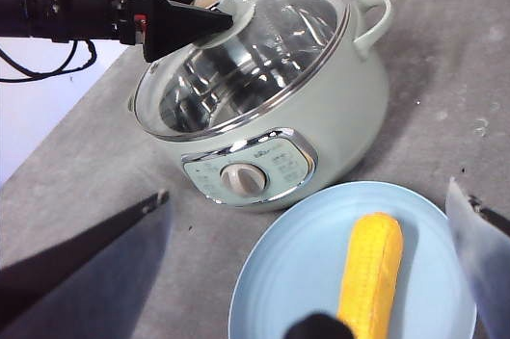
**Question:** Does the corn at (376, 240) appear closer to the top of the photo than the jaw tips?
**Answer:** no

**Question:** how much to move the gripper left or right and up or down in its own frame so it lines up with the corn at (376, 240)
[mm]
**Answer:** right 49; down 135

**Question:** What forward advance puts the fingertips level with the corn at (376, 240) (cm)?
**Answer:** 16.1

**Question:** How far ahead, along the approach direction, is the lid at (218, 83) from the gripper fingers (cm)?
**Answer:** 38.7

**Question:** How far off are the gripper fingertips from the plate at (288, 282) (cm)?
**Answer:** 27.4

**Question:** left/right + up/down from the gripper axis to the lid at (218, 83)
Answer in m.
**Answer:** left 0.112; down 0.078

